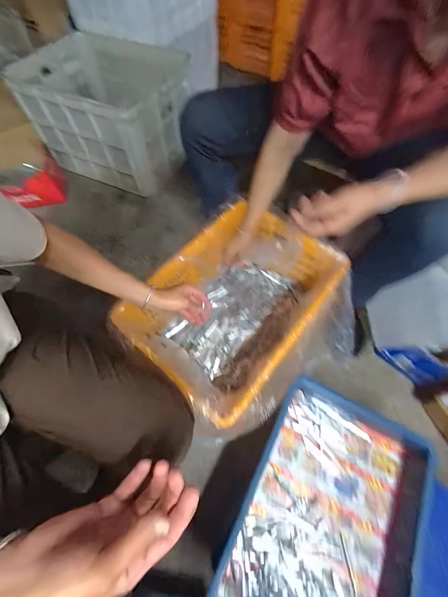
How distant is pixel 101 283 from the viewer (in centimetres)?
43.6

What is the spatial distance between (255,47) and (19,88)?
1312mm

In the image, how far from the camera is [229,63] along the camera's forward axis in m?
1.71

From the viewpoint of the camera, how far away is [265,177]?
615 millimetres

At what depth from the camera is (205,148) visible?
2.132 feet

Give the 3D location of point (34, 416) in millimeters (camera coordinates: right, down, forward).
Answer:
(-249, 155, 339)

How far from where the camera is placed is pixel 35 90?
88.3 centimetres

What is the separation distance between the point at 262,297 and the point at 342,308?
21.5 cm

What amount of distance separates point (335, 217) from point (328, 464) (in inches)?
19.18

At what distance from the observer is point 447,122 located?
484 millimetres

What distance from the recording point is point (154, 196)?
3.492ft

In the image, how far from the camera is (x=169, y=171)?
99.7 cm

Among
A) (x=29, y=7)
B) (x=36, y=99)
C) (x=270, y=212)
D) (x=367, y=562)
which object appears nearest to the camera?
(x=367, y=562)

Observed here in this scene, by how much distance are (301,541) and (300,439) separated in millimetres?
169

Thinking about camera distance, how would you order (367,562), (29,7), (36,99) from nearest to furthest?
(367,562), (36,99), (29,7)

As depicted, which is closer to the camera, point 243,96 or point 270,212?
point 243,96

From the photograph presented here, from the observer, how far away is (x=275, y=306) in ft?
2.51

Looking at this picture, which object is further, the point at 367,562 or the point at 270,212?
the point at 270,212

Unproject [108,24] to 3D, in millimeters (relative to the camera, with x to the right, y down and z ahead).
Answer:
(-450, -1067, 1006)

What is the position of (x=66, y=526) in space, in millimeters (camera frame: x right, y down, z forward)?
(-133, 193, 218)

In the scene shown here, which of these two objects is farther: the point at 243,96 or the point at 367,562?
the point at 243,96

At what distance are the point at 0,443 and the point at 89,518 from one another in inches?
8.55

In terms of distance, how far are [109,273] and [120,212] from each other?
76.5 cm
